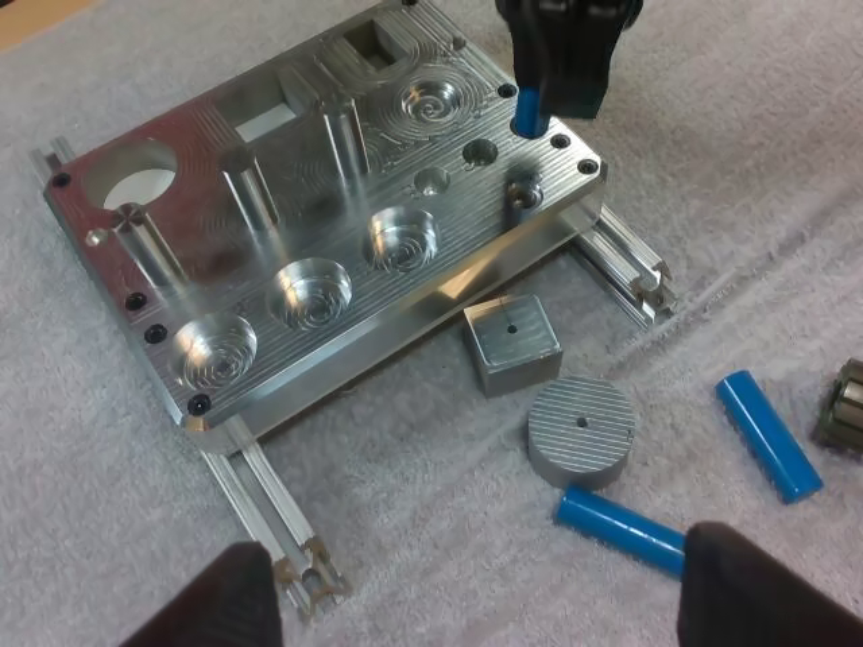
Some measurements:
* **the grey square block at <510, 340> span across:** 4.1 cm
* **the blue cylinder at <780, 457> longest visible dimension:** 6.4 cm
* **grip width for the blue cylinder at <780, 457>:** 1.9 cm
